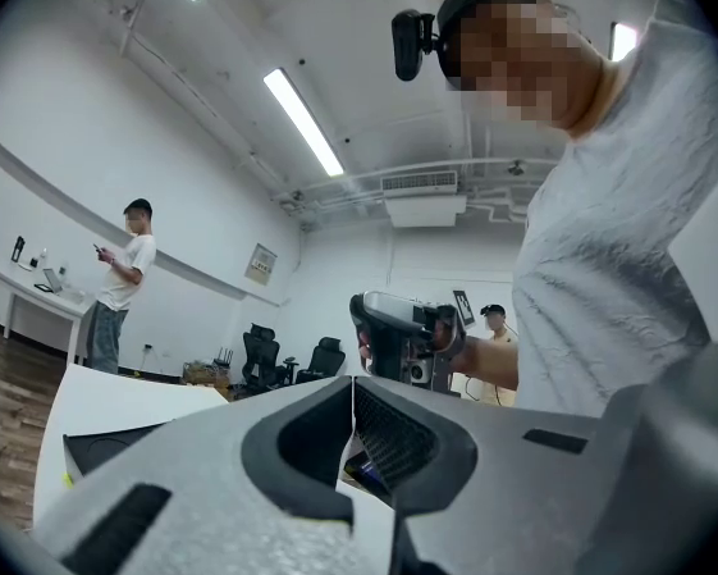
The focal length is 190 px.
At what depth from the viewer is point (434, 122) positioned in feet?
4.98

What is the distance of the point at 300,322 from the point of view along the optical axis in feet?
8.88

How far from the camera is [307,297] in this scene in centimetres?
281.9

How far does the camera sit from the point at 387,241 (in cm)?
269.1

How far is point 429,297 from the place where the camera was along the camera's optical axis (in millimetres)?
2238

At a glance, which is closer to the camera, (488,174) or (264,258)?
(488,174)

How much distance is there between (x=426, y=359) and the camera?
0.21 meters

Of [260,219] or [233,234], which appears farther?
[260,219]

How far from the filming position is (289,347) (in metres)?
2.62

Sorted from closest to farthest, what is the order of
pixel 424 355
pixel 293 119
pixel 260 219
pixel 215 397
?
pixel 424 355 < pixel 215 397 < pixel 293 119 < pixel 260 219

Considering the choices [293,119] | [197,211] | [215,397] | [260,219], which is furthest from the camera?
[260,219]

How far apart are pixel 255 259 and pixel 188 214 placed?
1.04 meters

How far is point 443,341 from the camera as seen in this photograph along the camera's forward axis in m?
0.21

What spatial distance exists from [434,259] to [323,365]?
6.233 ft

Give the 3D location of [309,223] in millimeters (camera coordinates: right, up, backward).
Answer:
(-875, 1131, -3242)

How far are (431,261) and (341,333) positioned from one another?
147.5 centimetres

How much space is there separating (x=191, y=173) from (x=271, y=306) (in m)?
2.10

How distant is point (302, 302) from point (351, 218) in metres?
1.55

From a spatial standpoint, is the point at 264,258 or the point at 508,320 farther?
the point at 264,258

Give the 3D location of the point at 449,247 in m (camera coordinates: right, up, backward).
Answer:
(1.174, 0.508, -2.354)

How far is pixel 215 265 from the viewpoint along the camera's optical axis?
6.454ft

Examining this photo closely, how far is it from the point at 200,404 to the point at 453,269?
2.53 meters

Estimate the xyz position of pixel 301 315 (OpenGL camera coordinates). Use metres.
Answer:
(-0.840, -0.415, -2.744)
